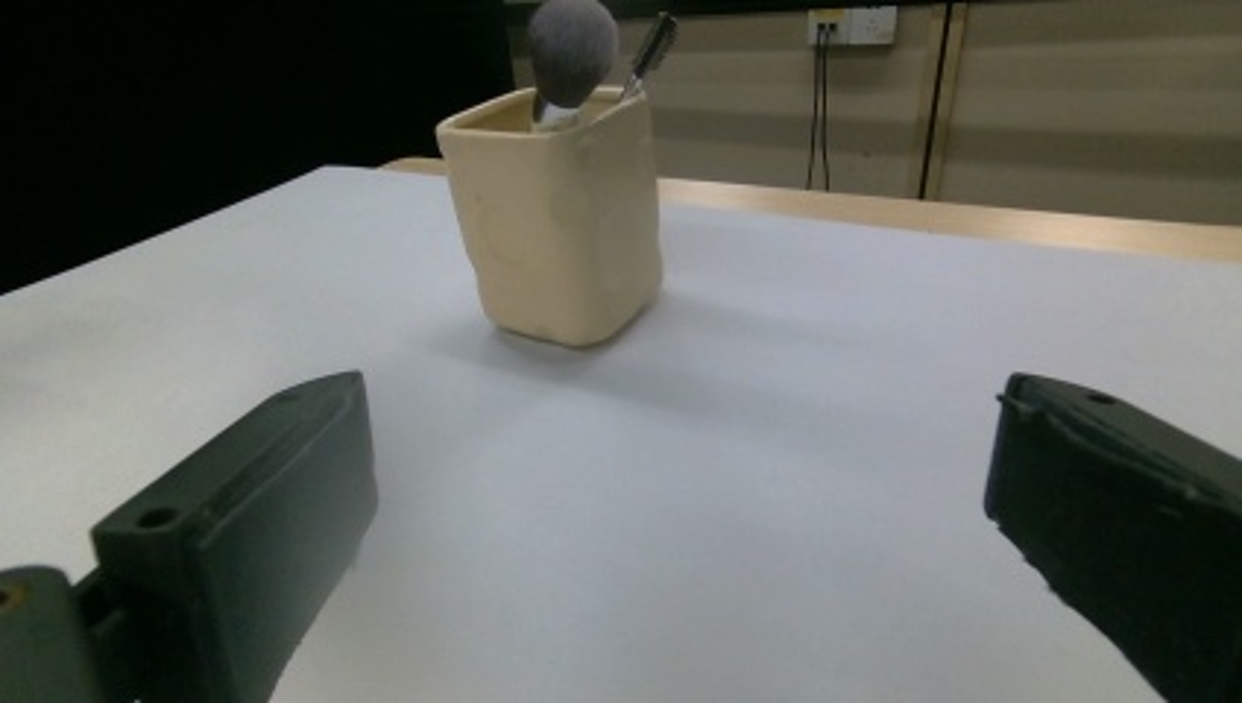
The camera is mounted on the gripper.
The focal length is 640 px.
- Verify: width of the cup @ (x=555, y=188) > 17 centimetres? (Y/N)
- N
- Report the depth value at the cup @ (x=555, y=188). (in centimetres)
- 26.7 centimetres or so.
- How far is it from the thin black bristly brush @ (x=660, y=36) over to the makeup brush @ (x=572, y=30)? (in centimetres)
- Roughly 6.8 centimetres in a straight line.
- What's the depth of the thin black bristly brush @ (x=660, y=36) in this frame? (in centimetres)
- That's 28.4 centimetres.
